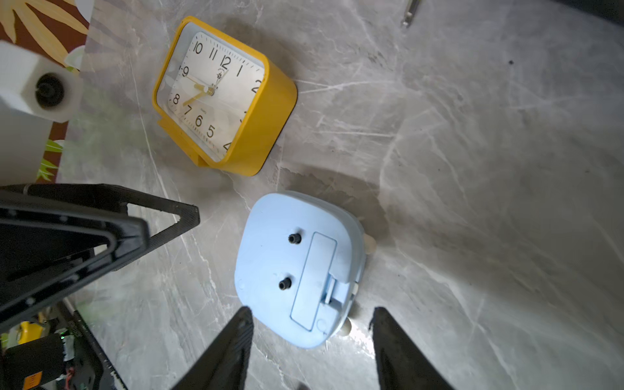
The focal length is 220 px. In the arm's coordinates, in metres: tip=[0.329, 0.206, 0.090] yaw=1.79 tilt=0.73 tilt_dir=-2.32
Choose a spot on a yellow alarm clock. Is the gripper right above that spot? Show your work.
Yellow alarm clock: pixel (219, 97)
Spot straight below the gripper: (344, 291)
Error right in the image: about -0.124 m
Error up in the image: about 0.148 m
Image right, in the arm's axes = (cos(yaw), sin(yaw)) = (cos(1.79), sin(1.79)) = (-0.217, 0.976)
Image up, in the arm's axes = (-sin(yaw), cos(yaw)) = (-0.976, -0.217)
Move = error right * image right + error up * image up = -0.124 * (-0.217, 0.976) + 0.148 * (-0.976, -0.217) = (-0.118, -0.153) m
New position = tip + move = (0.329, 0.206) + (-0.118, -0.153) = (0.211, 0.053) m
Length of the move = sqrt((-0.118)^2 + (-0.153)^2) = 0.193 m
Lined up (within 0.02 m)? 0.193 >= 0.02, so no
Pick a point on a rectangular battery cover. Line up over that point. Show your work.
Rectangular battery cover: pixel (314, 276)
Spot straight below the gripper: (344, 291)
Error right in the image: about -0.020 m
Error up in the image: about 0.007 m
Image right, in the arm's axes = (cos(yaw), sin(yaw)) = (cos(1.79), sin(1.79)) = (-0.217, 0.976)
Image up, in the arm's axes = (-sin(yaw), cos(yaw)) = (-0.976, -0.217)
Move = error right * image right + error up * image up = -0.020 * (-0.217, 0.976) + 0.007 * (-0.976, -0.217) = (-0.002, -0.021) m
New position = tip + move = (0.329, 0.206) + (-0.002, -0.021) = (0.327, 0.185) m
Length of the move = sqrt((-0.002)^2 + (-0.021)^2) = 0.021 m
Already lined up (within 0.02 m)? 0.021 >= 0.02, so no
